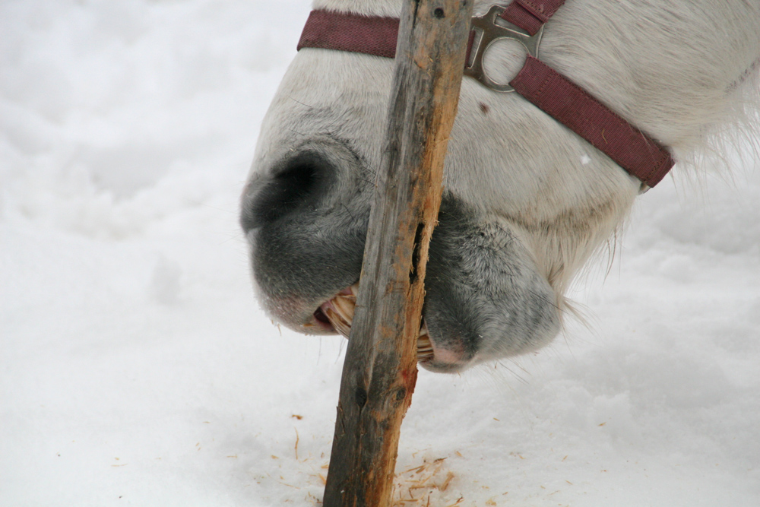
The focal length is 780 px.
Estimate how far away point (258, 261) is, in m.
0.530
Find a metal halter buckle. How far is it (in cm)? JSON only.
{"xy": [494, 34], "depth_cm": 54.3}
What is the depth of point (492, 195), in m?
0.544
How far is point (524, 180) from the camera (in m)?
0.552
